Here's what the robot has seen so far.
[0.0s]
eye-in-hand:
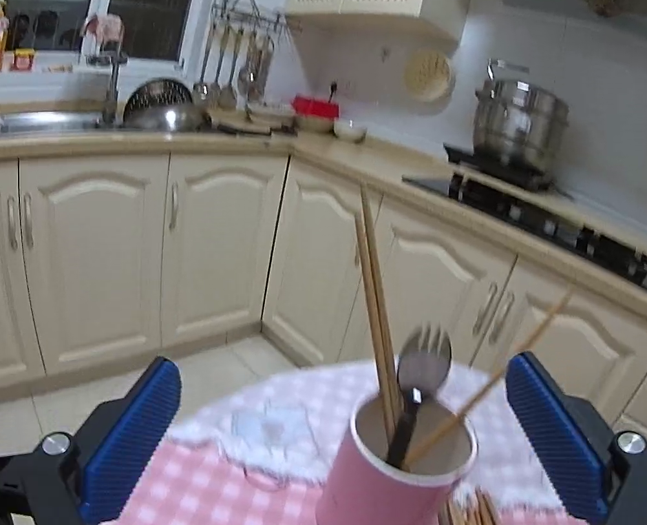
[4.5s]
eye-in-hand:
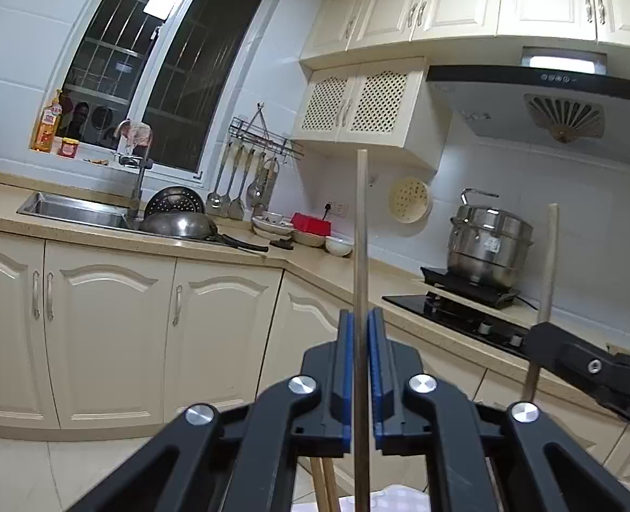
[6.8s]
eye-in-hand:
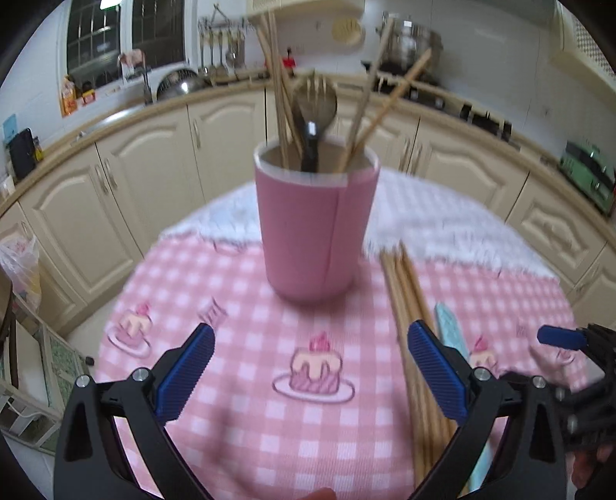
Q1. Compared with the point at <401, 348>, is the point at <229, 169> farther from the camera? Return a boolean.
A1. true

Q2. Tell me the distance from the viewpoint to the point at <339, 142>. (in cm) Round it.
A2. approx. 16 centimetres

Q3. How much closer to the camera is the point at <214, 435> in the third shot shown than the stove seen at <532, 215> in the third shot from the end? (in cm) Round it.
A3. 77 centimetres

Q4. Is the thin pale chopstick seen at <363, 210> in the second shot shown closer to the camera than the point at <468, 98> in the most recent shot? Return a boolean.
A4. true

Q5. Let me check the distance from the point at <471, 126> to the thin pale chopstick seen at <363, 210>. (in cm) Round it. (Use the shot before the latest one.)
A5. approx. 136 centimetres

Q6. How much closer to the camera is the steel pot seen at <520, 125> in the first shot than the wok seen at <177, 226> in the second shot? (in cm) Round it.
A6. 15 centimetres

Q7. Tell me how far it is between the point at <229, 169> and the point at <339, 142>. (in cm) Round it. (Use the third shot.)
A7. approx. 113 centimetres

